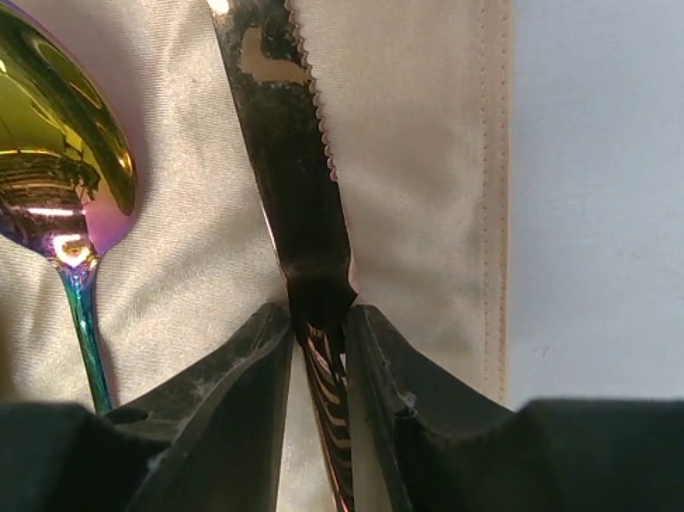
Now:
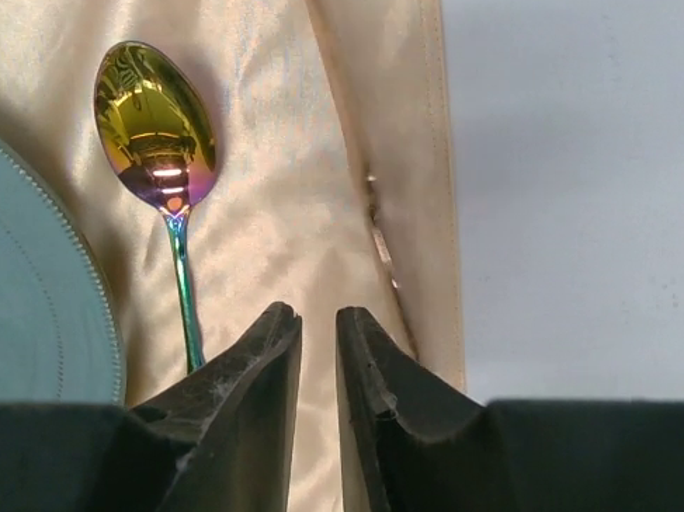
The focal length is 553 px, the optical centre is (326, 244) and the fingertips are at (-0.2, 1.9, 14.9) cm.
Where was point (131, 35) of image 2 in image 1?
out of view
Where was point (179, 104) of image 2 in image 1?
[50, 100]
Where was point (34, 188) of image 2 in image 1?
out of view
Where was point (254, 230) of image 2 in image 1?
[202, 283]
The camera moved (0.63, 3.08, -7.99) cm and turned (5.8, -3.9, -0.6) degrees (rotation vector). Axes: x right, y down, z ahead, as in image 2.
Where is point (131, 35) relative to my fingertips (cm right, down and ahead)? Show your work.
In image 1: out of view, so can't triangulate
Depth ≈ 20.4 cm
Right of the camera = (x − centre x) × depth / focal length = (131 − 326) × 20.4 / 553 = -7.2 cm
Down from the camera = (y − centre y) × depth / focal length = (35 − 244) × 20.4 / 553 = -7.7 cm
From the fingertips = (right, down, depth) − fingertips = (-7.2, -7.7, 20.4) − (-0.2, 1.9, 14.9) = (-7.0, -9.6, 5.5) cm
If I closed now, would that point be between the fingertips? no
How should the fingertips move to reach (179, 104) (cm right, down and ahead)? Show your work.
In image 1: (50, 100)
Lens distortion: small
Without the rotation = (50, 100) rotated by (-5.8, 3.9, 0.6) degrees = (102, 159)
Parallax in x = 102 − 179 = -77 px
Pixels from centre = 102 − 326 = -224 px
Depth = (focal length × move right − pixels from centre × move ahead) / parallax = (553 × 0.63 − (-224) × (-7.99)) / (-77) = (348.39 − 1789.76) / (-77) = -1441.37 / (-77) = 18.7 cm
Right of the camera = (x − centre x) × depth / focal length = (179 − 326) × 18.7 / 553 = -5.0 cm
Down from the camera = (y − centre y) × depth / focal length = (104 − 244) × 18.7 / 553 = -4.7 cm
From the fingertips = (right, down, depth) − fingertips = (-5.0, -4.7, 18.7) − (-0.2, 1.9, 14.9) = (-4.8, -6.6, 3.8) cm
If I closed now, would that point be between the fingertips? no
